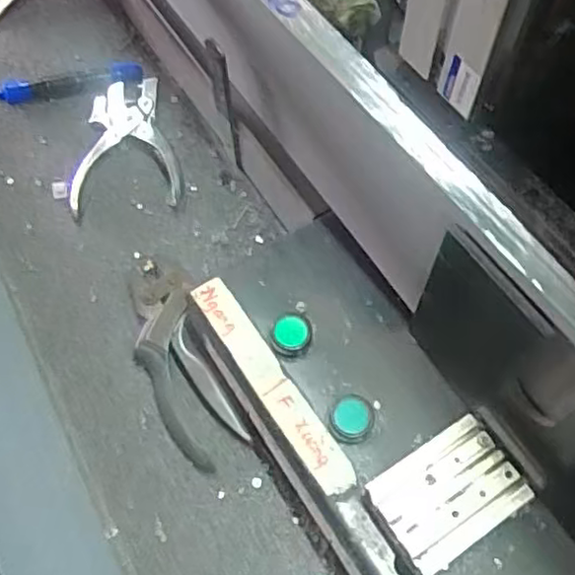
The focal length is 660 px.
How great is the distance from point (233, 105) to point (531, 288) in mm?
311

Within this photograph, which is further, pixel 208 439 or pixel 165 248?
pixel 165 248

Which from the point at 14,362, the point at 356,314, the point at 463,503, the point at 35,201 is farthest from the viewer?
the point at 35,201

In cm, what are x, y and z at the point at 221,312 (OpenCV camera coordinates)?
(-4.5, 1.7, 45.5)

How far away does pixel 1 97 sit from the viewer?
2.025ft

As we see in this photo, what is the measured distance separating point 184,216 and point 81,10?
0.273 metres

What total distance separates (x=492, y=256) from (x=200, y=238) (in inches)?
11.86

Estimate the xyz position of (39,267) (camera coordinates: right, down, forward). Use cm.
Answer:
(-20.7, -1.7, 55.3)

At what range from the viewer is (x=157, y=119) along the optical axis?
0.613 metres

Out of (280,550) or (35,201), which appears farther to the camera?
(35,201)

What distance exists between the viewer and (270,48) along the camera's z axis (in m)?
0.418

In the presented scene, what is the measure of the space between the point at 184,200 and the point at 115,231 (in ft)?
0.213

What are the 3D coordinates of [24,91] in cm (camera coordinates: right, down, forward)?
(-24.8, -18.5, 62.0)

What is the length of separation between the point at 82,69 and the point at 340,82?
0.365m

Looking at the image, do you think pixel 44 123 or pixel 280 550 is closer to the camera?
pixel 280 550

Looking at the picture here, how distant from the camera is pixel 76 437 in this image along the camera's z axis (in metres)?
0.496

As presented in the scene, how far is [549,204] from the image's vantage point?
308 mm

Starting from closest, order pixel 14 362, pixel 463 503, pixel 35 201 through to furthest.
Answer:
pixel 463 503
pixel 14 362
pixel 35 201

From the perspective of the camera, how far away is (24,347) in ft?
1.729

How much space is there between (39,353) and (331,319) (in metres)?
0.240

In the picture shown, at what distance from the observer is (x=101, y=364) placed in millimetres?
521

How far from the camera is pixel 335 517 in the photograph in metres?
0.397

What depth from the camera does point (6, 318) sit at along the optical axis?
536 millimetres
